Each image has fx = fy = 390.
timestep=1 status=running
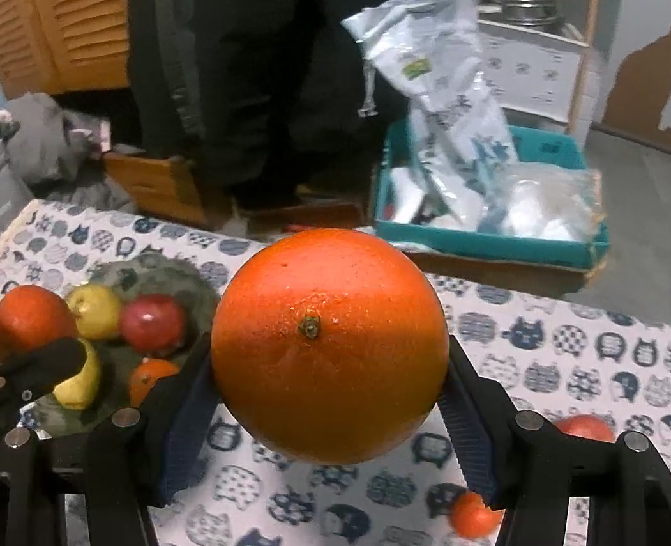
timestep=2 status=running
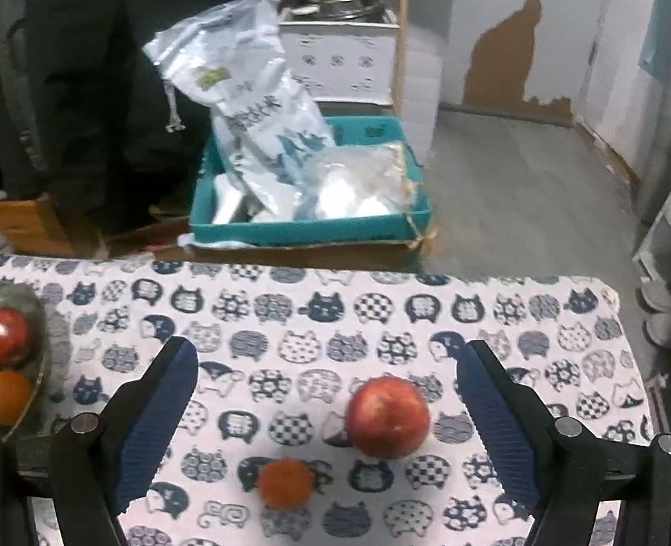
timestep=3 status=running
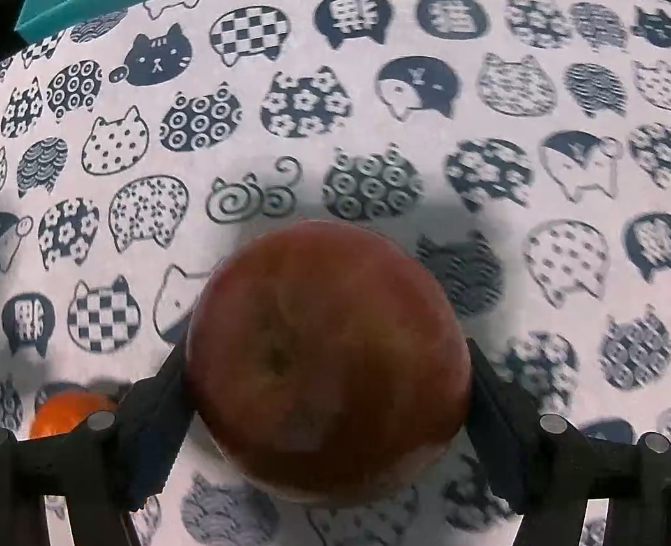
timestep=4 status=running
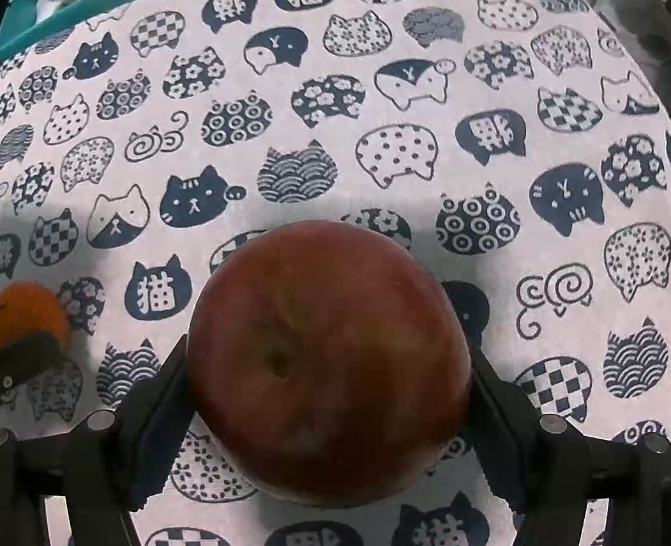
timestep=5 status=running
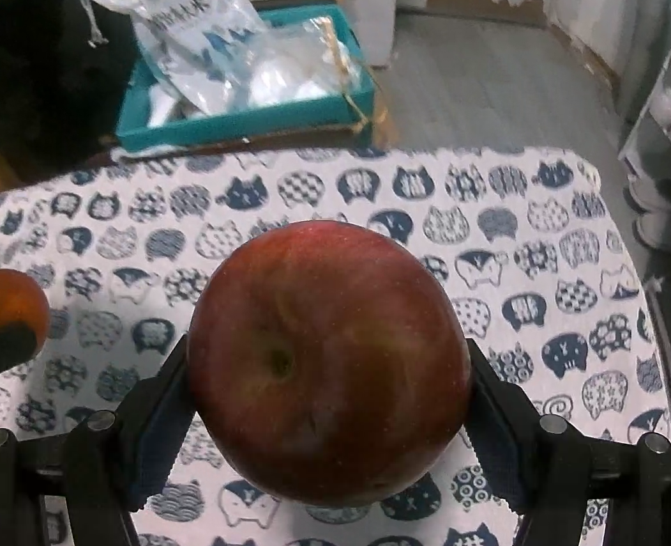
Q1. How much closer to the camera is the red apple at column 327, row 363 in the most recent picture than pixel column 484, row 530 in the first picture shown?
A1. 162 mm.

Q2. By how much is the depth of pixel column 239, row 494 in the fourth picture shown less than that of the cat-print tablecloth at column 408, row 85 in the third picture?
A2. 23 mm.

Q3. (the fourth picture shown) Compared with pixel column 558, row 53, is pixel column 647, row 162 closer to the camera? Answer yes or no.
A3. Yes.

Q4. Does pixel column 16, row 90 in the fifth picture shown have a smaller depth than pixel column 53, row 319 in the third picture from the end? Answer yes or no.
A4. No.

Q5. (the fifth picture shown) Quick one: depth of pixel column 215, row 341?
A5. ~91 mm.

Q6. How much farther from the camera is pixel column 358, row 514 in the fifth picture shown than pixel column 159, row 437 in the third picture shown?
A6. 147 mm.

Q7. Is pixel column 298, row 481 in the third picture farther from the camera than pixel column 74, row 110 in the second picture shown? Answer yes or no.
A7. No.

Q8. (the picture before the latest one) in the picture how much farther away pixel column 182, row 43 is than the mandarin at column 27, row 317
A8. ~70 mm.

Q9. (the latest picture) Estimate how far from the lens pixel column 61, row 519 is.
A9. ~204 mm.

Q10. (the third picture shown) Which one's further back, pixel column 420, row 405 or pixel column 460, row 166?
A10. Pixel column 460, row 166.

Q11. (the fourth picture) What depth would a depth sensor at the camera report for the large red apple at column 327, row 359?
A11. ~80 mm.

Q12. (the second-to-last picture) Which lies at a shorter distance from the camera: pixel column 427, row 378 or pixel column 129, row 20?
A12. Pixel column 427, row 378.

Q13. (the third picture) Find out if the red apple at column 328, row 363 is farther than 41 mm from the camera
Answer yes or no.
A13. Yes.

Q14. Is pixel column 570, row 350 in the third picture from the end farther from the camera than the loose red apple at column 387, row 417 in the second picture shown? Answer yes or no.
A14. No.

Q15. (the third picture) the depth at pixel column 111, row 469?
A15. ~65 mm.

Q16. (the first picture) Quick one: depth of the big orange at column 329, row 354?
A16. ~89 mm.

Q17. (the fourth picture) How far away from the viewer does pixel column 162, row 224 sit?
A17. ~191 mm.

